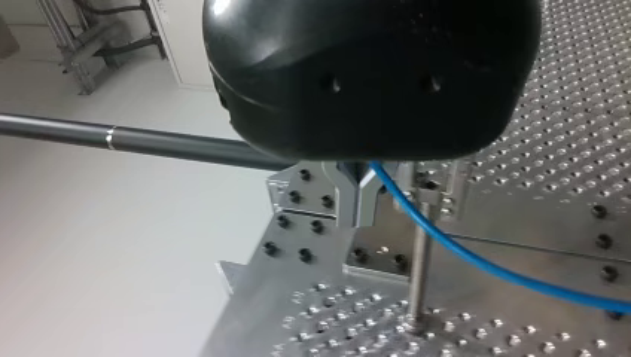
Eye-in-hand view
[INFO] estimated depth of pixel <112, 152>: 171.1 cm
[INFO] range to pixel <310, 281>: 33.4 cm
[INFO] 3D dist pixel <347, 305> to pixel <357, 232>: 6.4 cm
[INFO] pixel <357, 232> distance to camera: 35.9 cm
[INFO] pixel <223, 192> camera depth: 148.3 cm
